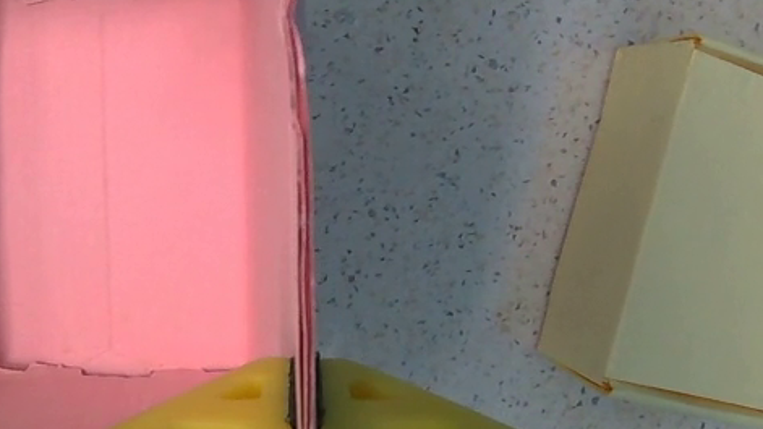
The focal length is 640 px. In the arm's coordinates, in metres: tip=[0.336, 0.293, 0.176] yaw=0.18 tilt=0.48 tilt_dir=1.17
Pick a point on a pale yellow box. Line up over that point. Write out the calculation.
Pale yellow box: at (682, 300)
Spot straight below the gripper: (193, 225)
Gap right in the image ≈ 0.198 m
Gap up in the image ≈ -0.036 m
Image right, in the arm's axes = (cos(yaw), sin(yaw)) = (cos(0.18), sin(0.18)) = (0.984, 0.179)
Image up, in the arm's axes = (-sin(yaw), cos(yaw)) = (-0.179, 0.984)
Move = gap right · image right + gap up · image up = 0.198 · (0.984, 0.179) + (-0.036) · (-0.179, 0.984) = (0.201, 0.000) m
New position = tip + move = (0.336, 0.293) + (0.201, 0.000) = (0.537, 0.293) m
Length of the move = √(0.201² + 0.000²) = 0.201 m
Lined up before moving (within 0.02 m)? 0.201 ≥ 0.02, so no
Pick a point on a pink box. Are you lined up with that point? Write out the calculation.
Pink box: at (107, 106)
Spot straight below the gripper: (193, 225)
Gap right in the image ≈ -0.030 m
Gap up in the image ≈ 0.046 m
Image right, in the arm's axes = (cos(yaw), sin(yaw)) = (cos(0.18), sin(0.18)) = (0.984, 0.179)
Image up, in the arm's axes = (-sin(yaw), cos(yaw)) = (-0.179, 0.984)
Move = gap right · image right + gap up · image up = -0.030 · (0.984, 0.179) + 0.046 · (-0.179, 0.984) = (-0.038, 0.040) m
New position = tip + move = (0.336, 0.293) + (-0.038, 0.040) = (0.298, 0.333) m
Length of the move = √((-0.038)² + 0.040²) = 0.055 m
Lined up (within 0.02 m)? 0.055 ≥ 0.02, so no
